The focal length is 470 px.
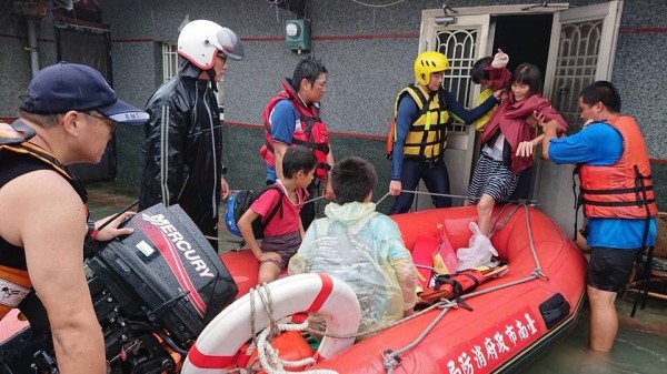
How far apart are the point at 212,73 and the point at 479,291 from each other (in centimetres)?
180

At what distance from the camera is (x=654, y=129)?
137 inches

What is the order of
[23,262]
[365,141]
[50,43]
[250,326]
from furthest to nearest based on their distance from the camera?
[50,43]
[365,141]
[250,326]
[23,262]

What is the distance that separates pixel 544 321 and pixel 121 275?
6.47 ft

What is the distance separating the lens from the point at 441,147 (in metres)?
3.84

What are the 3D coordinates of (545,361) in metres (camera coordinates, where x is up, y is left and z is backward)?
(-1.00, -1.22, -2.68)

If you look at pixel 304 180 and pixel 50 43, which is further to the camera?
pixel 50 43

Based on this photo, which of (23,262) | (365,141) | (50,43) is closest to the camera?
(23,262)

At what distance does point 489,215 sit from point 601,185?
0.83 m

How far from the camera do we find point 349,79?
16.3 feet

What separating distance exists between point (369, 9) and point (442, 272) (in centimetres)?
301

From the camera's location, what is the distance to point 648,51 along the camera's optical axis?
3420mm

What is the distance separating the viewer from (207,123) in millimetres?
2551

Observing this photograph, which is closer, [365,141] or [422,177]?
[422,177]

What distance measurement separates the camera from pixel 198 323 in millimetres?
1503

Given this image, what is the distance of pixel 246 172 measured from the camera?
5957 millimetres

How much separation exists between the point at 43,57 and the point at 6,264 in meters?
6.39

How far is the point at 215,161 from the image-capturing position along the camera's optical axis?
8.65 feet

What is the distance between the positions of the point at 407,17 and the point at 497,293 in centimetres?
308

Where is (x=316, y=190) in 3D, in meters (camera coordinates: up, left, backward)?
(-0.02, 0.13, -3.42)

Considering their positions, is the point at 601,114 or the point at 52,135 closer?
the point at 52,135

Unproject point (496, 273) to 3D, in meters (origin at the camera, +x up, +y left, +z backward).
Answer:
(-0.51, -0.95, -2.72)

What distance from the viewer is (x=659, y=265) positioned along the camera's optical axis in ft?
10.3
